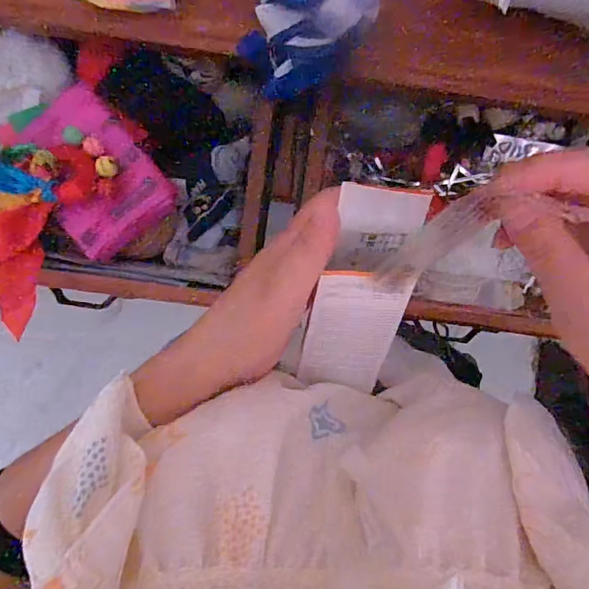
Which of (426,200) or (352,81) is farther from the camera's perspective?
(352,81)

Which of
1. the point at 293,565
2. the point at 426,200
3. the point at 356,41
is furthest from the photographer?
the point at 356,41

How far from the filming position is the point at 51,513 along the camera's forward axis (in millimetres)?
203

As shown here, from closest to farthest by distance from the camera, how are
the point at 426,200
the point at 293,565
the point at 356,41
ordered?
the point at 293,565
the point at 426,200
the point at 356,41

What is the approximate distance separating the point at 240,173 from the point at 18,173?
20.0 cm

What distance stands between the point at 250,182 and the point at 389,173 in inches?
5.68

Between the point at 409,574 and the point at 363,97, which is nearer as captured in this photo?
the point at 409,574

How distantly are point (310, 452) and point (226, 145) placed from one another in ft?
1.089

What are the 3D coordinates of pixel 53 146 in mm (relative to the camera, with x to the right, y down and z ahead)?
(-221, -138, 431)

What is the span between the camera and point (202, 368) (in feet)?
0.832

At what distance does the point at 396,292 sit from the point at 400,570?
12.7 cm

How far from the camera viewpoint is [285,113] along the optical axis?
0.461m

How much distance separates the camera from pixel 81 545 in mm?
184

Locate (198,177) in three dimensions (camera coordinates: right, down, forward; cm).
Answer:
(-9.8, -12.1, 47.9)

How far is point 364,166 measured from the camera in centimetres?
47.7

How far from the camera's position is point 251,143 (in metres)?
0.468

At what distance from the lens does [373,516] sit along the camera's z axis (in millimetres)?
222

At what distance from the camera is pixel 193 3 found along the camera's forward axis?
40.4cm

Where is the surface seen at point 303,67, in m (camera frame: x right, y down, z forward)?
(0.009, -0.223, 0.445)

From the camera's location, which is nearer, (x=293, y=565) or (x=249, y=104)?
(x=293, y=565)

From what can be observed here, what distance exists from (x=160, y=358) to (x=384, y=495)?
5.24 inches

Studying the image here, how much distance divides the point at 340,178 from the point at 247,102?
0.121m

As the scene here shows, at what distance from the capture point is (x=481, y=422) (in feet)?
0.855
